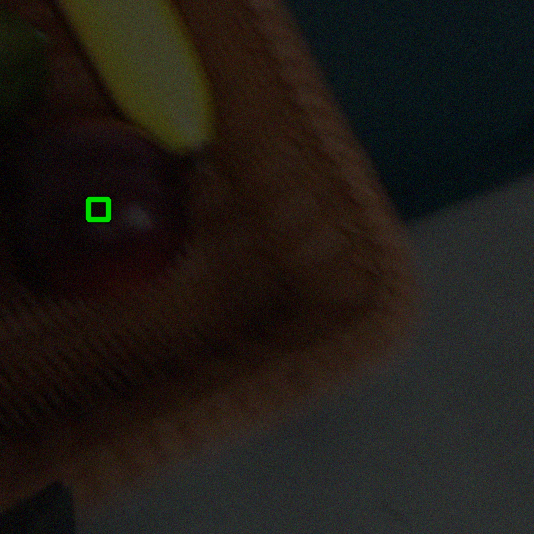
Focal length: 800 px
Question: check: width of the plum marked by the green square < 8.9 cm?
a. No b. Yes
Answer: b.

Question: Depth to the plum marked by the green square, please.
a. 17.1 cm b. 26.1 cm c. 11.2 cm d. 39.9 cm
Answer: b.

